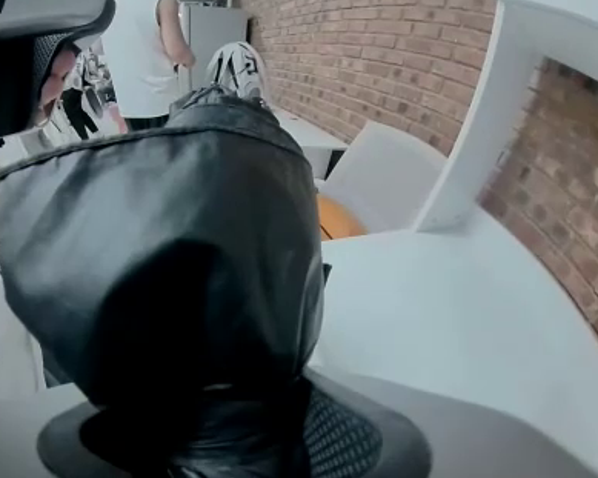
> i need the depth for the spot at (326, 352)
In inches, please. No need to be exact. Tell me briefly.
The depth is 11 in.
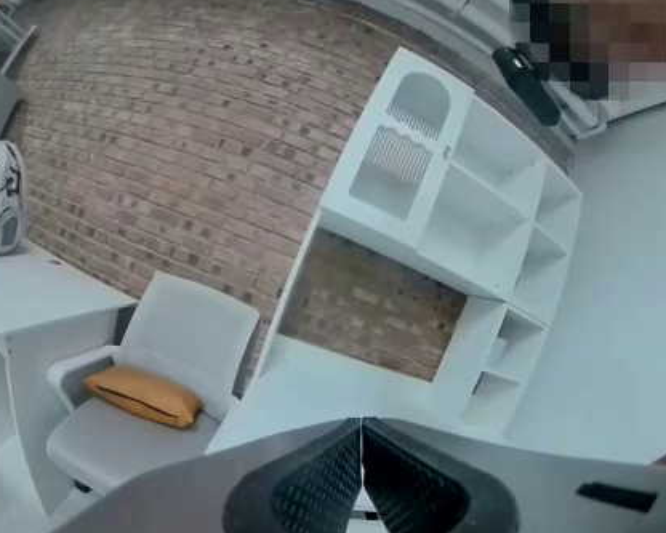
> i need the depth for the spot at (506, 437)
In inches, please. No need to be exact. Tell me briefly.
The depth is 28 in.
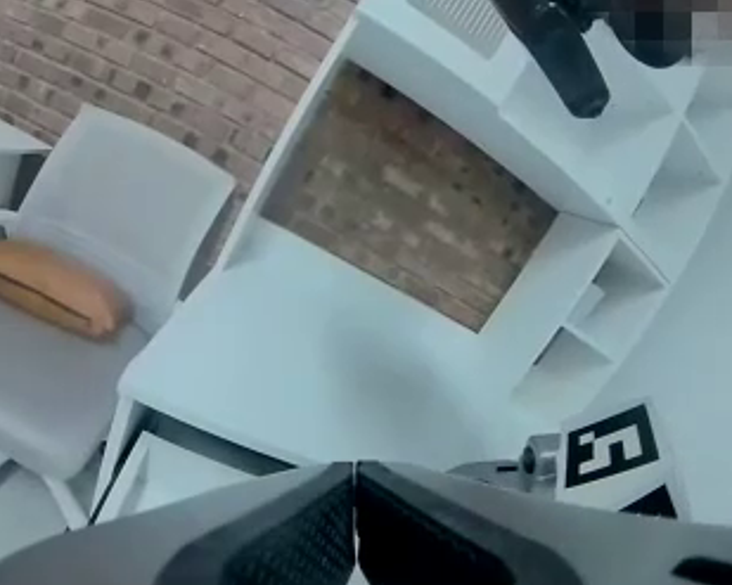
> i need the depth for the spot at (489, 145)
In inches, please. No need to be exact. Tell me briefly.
The depth is 30 in.
